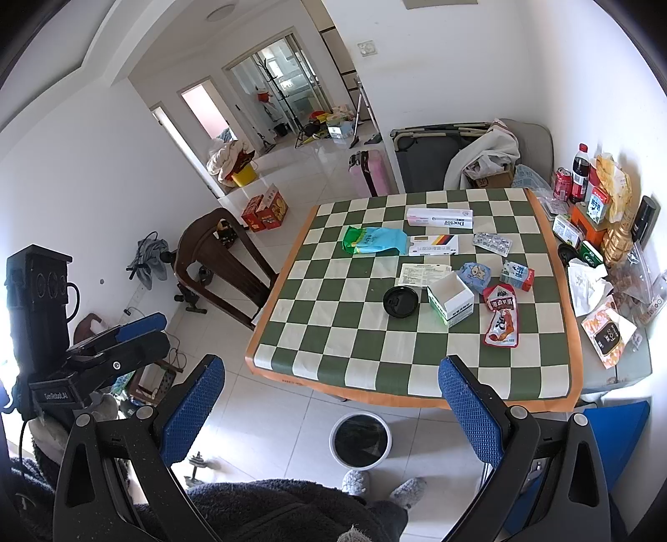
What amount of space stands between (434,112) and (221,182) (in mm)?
3403

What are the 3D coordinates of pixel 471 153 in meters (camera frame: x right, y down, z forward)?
(0.720, -0.671, 1.056)

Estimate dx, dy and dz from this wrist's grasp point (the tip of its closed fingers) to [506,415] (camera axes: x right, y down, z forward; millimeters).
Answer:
(64, 13, -60)

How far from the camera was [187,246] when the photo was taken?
3.188 feet

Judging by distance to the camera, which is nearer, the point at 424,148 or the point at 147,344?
the point at 147,344

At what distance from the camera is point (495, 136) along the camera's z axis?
0.927m

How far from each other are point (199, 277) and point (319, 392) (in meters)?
1.779

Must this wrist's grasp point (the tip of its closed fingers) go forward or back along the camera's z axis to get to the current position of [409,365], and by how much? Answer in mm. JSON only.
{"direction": "forward", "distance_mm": 399}

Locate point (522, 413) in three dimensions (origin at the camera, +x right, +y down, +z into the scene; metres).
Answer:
(0.072, 0.049, 0.067)

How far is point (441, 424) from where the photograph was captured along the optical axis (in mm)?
972

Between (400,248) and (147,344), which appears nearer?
(147,344)

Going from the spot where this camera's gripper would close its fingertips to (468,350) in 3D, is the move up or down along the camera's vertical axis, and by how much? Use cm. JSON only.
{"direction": "down", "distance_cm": 11.1}

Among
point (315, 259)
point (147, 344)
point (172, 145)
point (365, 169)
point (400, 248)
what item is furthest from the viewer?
point (172, 145)

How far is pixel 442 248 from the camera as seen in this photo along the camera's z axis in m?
0.683

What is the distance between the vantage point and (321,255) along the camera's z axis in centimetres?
85.5

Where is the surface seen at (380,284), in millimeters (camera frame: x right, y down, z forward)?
(134, 3, 693)

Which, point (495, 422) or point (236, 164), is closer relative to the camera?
point (495, 422)

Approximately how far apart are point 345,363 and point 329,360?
0.043m

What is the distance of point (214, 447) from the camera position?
129.7cm

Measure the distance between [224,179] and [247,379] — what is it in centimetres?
317.0

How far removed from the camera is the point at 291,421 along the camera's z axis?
1267 mm

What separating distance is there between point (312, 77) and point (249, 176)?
202.9cm

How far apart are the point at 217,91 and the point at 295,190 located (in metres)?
2.866

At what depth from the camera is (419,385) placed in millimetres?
494

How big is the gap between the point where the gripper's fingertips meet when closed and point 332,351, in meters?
0.511

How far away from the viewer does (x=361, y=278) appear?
0.730 m

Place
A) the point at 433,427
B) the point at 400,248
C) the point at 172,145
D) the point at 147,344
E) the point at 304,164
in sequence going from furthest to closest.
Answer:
the point at 304,164
the point at 172,145
the point at 433,427
the point at 400,248
the point at 147,344
